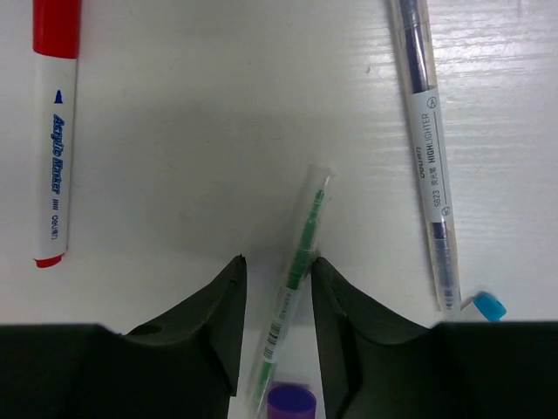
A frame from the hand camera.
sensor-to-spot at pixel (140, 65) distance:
4.7 in
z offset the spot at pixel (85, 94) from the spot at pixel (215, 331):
1.8 in
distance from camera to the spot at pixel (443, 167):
4.9 in
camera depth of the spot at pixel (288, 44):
4.4 in
